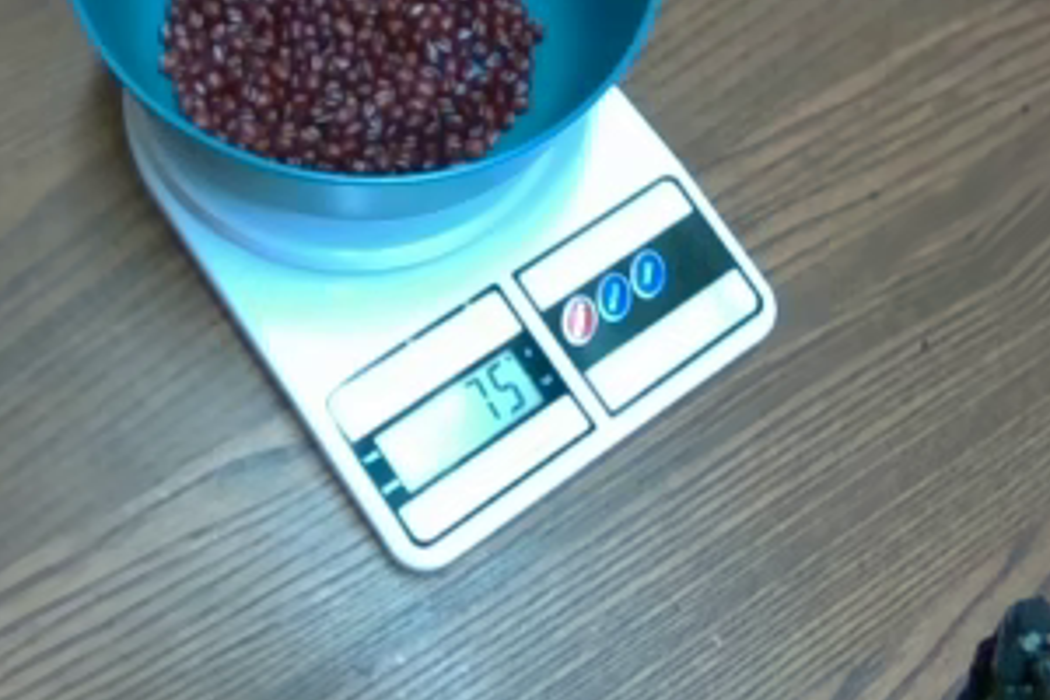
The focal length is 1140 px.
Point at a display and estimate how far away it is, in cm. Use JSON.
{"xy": [488, 400], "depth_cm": 35.2}
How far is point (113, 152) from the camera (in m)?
0.390
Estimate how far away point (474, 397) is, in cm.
35.1
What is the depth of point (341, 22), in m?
0.362
